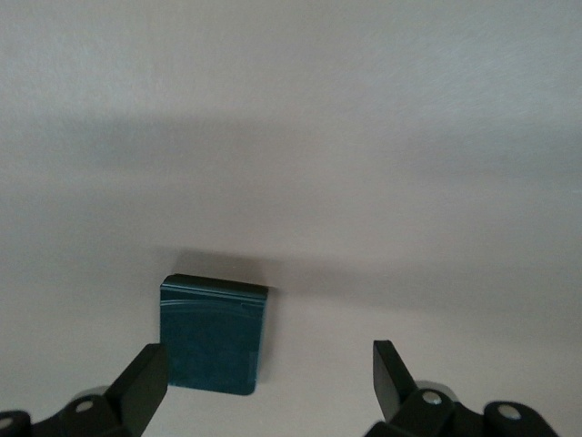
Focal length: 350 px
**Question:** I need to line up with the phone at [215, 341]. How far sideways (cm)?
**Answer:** 4.3 cm left

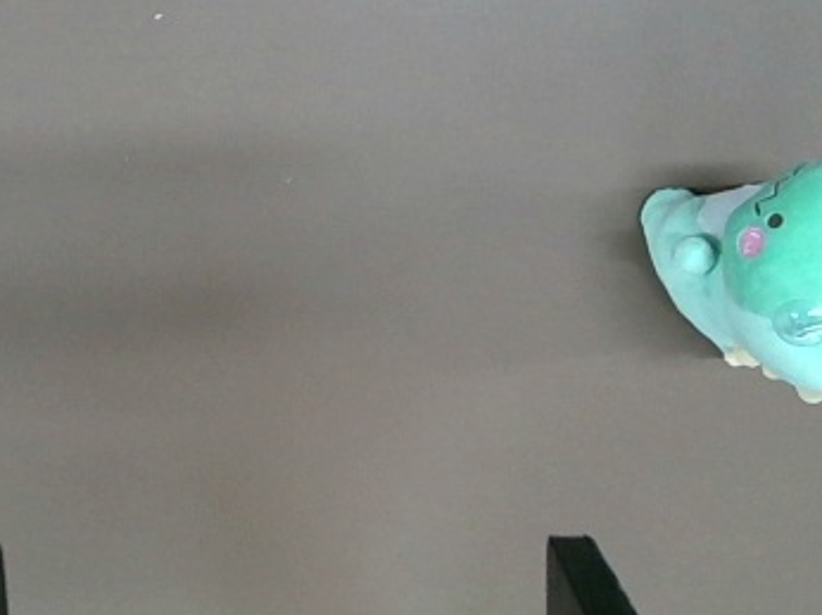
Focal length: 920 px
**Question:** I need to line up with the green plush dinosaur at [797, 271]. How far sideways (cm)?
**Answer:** 25.1 cm right

